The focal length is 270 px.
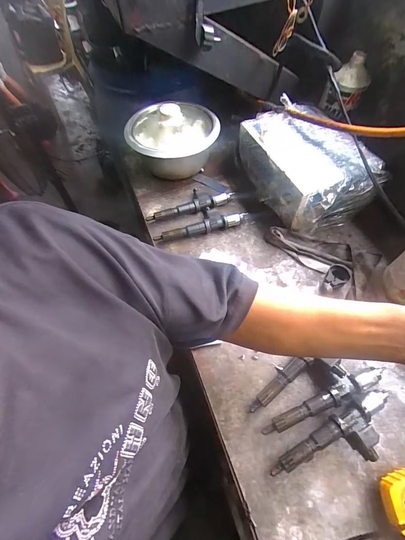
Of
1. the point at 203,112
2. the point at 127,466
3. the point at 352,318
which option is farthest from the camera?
the point at 203,112

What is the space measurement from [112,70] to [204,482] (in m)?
1.324

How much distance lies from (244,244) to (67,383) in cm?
45.7

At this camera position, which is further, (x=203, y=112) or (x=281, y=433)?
(x=203, y=112)

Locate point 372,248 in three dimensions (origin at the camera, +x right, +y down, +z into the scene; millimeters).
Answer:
(360, -45, 564)

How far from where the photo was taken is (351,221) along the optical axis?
595 mm

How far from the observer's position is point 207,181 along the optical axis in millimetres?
684

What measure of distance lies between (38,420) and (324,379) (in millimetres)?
406

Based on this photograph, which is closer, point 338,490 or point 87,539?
point 87,539

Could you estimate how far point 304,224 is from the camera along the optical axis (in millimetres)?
559

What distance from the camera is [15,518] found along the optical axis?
136 mm

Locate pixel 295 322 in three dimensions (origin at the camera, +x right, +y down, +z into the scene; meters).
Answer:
(0.105, 0.059, 0.303)

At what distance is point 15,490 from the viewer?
0.451 ft

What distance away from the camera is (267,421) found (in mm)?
407

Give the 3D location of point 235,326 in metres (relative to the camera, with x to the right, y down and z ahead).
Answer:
(0.041, 0.069, 0.327)

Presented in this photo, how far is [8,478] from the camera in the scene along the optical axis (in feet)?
0.446

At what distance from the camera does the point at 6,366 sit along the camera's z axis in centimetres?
15.0

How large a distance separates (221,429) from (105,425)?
0.893 feet

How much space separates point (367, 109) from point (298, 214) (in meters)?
0.302

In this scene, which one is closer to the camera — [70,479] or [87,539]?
[70,479]

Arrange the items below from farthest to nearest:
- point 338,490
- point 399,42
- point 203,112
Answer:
point 203,112, point 399,42, point 338,490

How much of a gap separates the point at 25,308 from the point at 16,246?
42 millimetres

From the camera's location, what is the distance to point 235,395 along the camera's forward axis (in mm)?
427
